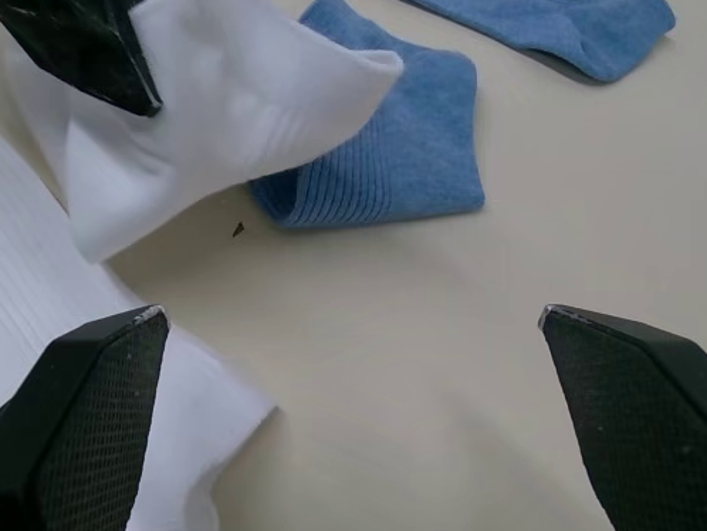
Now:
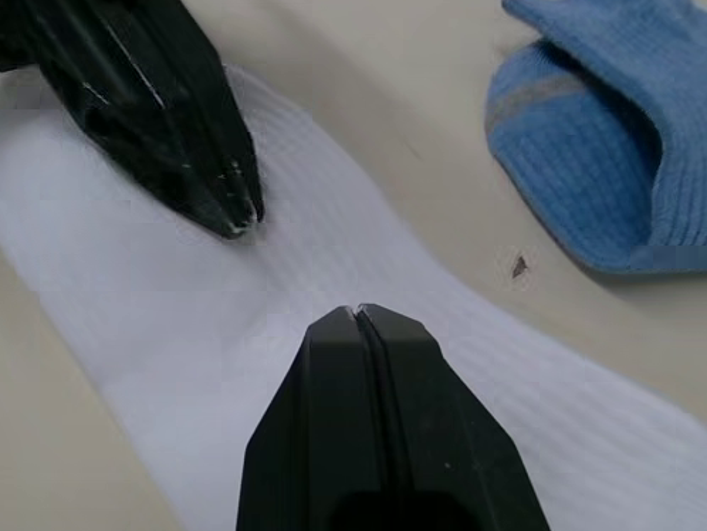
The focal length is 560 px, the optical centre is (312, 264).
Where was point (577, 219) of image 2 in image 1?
[273, 193]
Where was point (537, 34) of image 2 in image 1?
hidden
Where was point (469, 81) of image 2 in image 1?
hidden
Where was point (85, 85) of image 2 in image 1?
moved
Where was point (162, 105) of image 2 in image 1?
moved
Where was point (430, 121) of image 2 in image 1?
hidden
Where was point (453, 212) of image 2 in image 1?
hidden
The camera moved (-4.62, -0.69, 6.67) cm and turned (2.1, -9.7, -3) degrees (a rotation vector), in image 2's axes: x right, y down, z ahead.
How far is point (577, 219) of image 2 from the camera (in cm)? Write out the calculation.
Match in image 1: (273, 193)
Lens distortion: small
Without the rotation = (273, 193) rotated by (-2.1, 9.7, 3) degrees = (371, 214)
Disparity in x = 371 - 577 = -206 px
Pixels from centre = 371 - 312 = 59 px
Depth = (focal length * move right - pixels from centre * move ahead) / disparity = (560 * (-4.62) - 59 * 6.67) / (-206) = (-2587.2 - 393.53) / (-206) = -2980.73 / (-206) = 14.5 cm
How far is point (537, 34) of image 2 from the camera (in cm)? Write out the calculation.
Match in image 1: hidden, so can't triangulate
Estimated depth ≈ 19.6 cm
